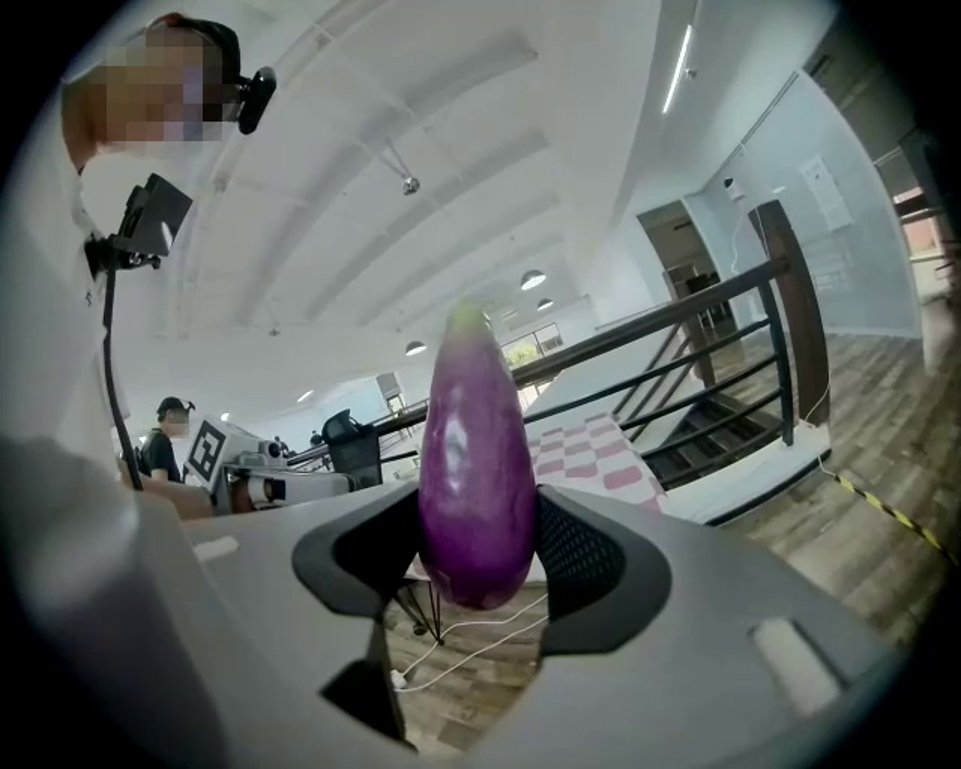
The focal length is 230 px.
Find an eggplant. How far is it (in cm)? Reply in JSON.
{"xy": [478, 493], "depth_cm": 7.6}
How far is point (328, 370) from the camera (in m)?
5.095
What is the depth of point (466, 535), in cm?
7.2
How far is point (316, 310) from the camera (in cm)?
416.2
